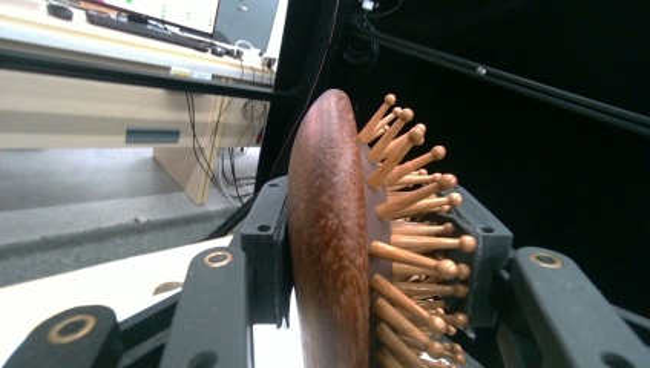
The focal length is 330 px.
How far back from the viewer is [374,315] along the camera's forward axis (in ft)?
0.268

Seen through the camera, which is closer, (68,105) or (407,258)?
(407,258)

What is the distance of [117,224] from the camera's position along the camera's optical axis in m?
1.374

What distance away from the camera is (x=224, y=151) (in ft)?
5.462

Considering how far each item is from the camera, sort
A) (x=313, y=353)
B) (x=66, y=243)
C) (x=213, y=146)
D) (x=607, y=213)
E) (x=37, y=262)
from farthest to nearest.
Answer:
1. (x=213, y=146)
2. (x=66, y=243)
3. (x=37, y=262)
4. (x=607, y=213)
5. (x=313, y=353)

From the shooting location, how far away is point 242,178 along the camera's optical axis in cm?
194.9

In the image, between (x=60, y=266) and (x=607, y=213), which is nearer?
(x=607, y=213)

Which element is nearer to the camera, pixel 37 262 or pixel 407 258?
pixel 407 258

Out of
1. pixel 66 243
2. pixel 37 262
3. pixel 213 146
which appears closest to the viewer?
pixel 37 262

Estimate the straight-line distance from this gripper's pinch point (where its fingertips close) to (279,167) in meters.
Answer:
1.386

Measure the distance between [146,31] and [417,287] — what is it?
1.574 meters

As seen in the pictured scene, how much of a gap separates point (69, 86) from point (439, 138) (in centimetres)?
126.5

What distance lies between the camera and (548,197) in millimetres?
954

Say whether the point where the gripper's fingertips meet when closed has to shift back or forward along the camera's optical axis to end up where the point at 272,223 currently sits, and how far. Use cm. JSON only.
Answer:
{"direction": "back", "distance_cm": 3.1}

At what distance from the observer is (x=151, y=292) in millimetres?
424

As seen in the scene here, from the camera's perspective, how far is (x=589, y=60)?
0.846 m

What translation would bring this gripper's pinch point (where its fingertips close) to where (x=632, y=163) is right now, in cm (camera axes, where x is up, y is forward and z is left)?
(5.9, 70.3, -74.9)

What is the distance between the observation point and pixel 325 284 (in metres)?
0.067

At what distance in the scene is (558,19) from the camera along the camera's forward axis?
89.0 cm

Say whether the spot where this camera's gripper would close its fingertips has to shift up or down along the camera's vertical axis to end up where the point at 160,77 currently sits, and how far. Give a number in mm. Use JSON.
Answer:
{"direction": "up", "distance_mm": 318}

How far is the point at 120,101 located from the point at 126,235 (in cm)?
52.8

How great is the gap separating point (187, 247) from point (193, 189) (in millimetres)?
1255

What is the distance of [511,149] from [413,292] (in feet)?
3.537

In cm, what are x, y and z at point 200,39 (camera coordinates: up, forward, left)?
(66.2, 151.1, 57.3)

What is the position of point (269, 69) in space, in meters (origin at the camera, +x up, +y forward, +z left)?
(0.545, 1.584, 0.269)

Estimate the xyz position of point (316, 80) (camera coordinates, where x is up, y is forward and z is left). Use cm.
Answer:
(41.5, 133.3, 3.6)

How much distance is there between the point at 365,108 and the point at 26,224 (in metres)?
1.370
